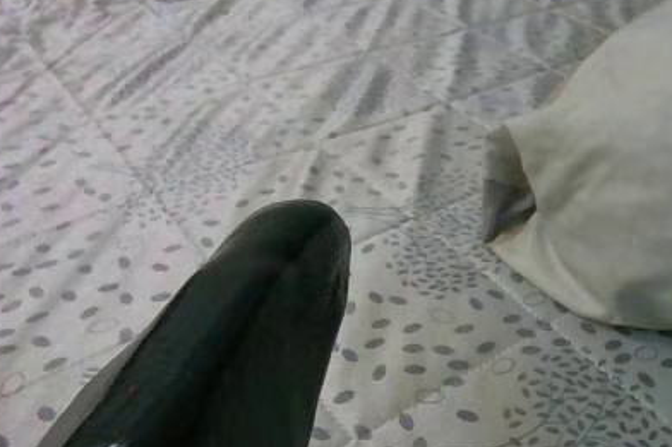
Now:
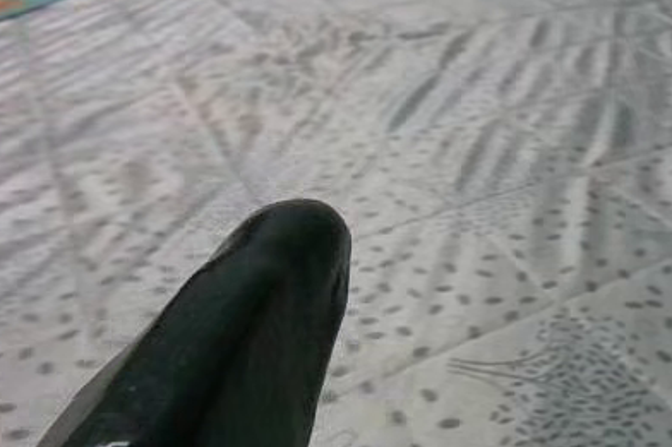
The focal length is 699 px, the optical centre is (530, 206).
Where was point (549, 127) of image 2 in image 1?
[292, 97]
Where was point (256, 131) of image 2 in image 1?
out of view
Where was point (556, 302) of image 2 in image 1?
hidden
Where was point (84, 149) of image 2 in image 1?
out of view
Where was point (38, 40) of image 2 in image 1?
out of view
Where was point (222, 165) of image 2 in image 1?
out of view
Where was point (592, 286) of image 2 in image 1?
hidden
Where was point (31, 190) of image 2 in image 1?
out of view
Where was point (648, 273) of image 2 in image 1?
hidden
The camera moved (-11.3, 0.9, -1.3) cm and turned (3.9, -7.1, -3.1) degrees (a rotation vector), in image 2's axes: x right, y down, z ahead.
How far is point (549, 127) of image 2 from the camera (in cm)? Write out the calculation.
Match in image 1: (292, 97)
Lens distortion: small
Corrected for the turn = (292, 97) rotated by (-3.9, 7.1, 3.1) degrees = (391, 138)
Disparity in x = 391 - 549 = -158 px
Pixels from centre = 391 - 530 = -139 px
Depth = (focal length * move right - pixels from centre * move ahead) / disparity = (699 * (-11.3) - (-139) * (-1.3)) / (-158) = (-7898.7 - 180.7) / (-158) = -8079.4 / (-158) = 51.1 cm
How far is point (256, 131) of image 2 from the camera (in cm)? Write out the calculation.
Match in image 1: out of view, so can't triangulate
Depth: about 49.1 cm
